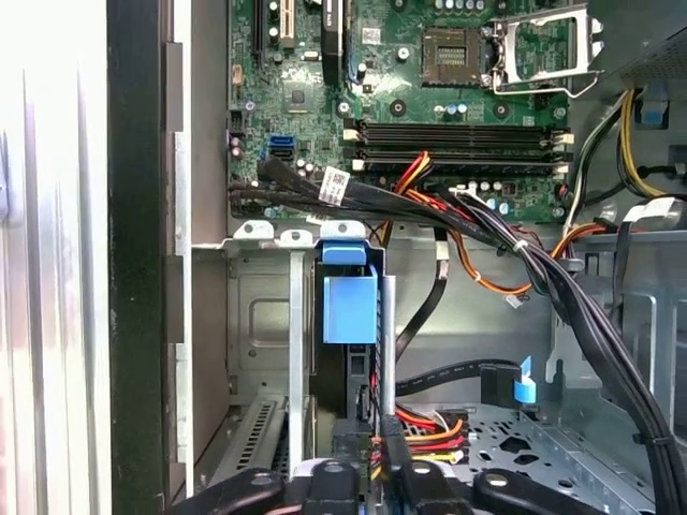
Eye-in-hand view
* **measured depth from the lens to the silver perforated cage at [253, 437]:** 24.8 centimetres
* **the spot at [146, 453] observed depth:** 14.8 centimetres
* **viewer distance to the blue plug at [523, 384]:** 14.2 centimetres
